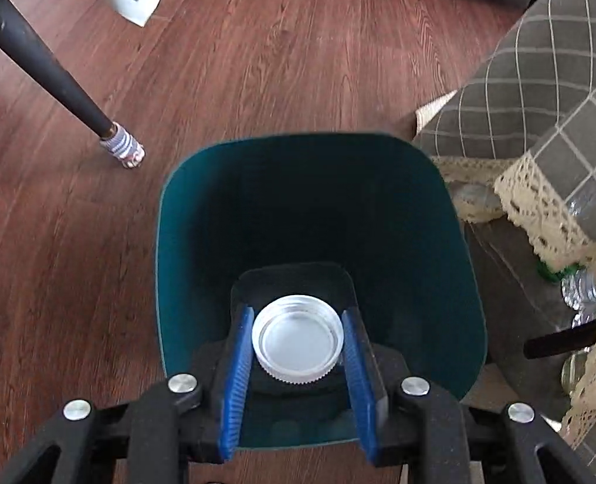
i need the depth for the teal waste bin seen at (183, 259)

Approximately 0.295 m.

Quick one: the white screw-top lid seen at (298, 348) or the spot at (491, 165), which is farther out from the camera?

That's the spot at (491, 165).

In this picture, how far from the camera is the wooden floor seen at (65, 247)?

Approximately 0.513 m.

